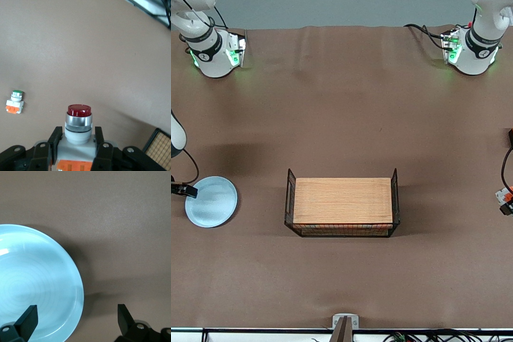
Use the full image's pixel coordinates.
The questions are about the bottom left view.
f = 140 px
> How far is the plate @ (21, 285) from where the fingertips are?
Looks like 9.1 centimeters.
